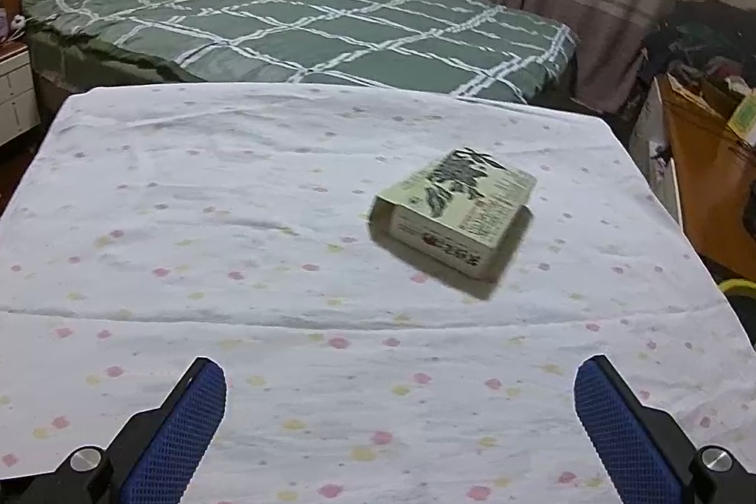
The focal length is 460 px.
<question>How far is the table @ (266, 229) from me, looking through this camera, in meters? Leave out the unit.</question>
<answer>0.308</answer>
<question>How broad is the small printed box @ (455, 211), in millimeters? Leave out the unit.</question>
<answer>84</answer>
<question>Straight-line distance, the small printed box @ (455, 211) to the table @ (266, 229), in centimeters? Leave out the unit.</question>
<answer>13.1</answer>
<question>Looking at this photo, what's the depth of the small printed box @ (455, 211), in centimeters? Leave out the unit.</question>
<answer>30.9</answer>
